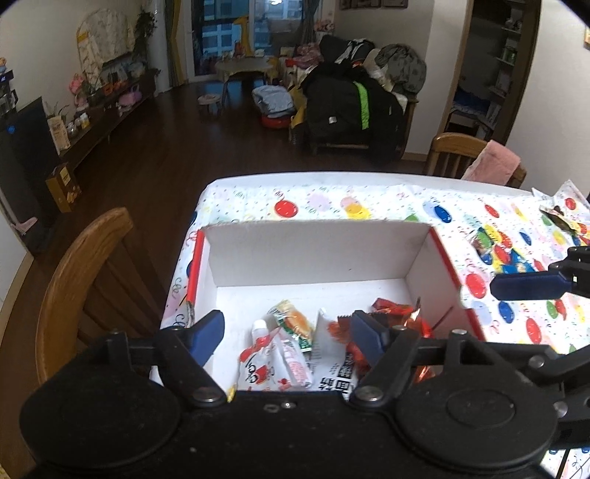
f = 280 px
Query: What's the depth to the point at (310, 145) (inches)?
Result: The point at (310, 145) sits 78.9 inches from the camera.
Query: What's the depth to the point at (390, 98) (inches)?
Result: The point at (390, 98) sits 62.5 inches from the camera.
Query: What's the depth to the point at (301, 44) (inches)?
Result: The point at (301, 44) sits 136.8 inches from the camera.
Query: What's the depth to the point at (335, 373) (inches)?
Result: The point at (335, 373) sits 9.7 inches from the camera.
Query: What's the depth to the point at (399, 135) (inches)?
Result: The point at (399, 135) sits 69.0 inches from the camera.
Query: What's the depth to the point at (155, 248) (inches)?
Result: The point at (155, 248) sits 53.2 inches from the camera.
